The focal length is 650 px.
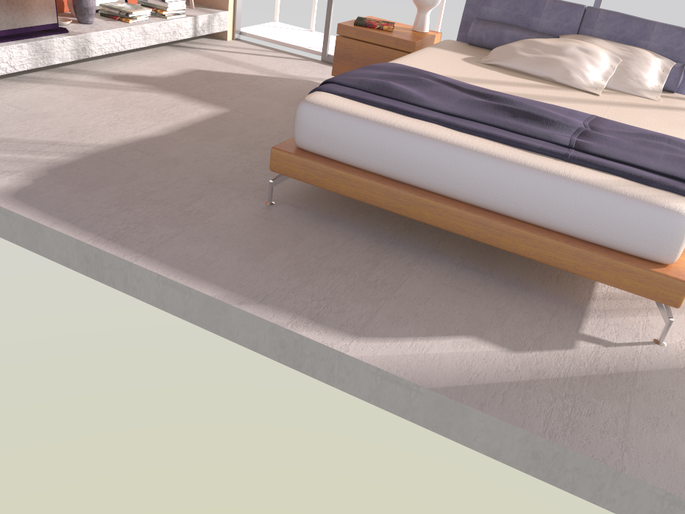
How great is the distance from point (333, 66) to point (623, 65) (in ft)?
6.69

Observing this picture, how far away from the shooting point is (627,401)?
2359mm

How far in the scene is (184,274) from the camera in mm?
2700

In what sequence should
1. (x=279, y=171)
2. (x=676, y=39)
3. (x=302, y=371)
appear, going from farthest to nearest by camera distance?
1. (x=676, y=39)
2. (x=279, y=171)
3. (x=302, y=371)

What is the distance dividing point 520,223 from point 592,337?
0.56 m

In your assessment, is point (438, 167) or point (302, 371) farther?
point (438, 167)

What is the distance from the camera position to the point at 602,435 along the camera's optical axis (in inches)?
86.1

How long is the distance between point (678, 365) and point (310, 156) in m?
1.86

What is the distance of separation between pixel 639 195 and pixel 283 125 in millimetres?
2501

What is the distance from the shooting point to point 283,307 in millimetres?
2589

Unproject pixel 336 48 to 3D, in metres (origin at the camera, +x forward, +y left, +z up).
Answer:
(4.90, 0.04, 1.56)

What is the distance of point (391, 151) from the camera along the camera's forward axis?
2967mm

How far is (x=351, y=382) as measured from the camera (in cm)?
243

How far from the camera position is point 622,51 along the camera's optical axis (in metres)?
4.22

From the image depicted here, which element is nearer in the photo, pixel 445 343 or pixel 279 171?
pixel 445 343

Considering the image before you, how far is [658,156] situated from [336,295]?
5.25ft

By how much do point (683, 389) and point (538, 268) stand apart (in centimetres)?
89

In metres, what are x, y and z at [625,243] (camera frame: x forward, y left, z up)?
(2.66, -1.16, 0.05)

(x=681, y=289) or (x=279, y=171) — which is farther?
(x=279, y=171)

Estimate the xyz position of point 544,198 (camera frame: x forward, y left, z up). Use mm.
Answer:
(2728, -848, 247)

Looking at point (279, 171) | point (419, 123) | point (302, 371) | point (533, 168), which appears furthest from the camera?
point (279, 171)

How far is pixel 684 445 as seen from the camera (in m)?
2.19

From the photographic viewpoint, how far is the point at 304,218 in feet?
10.8
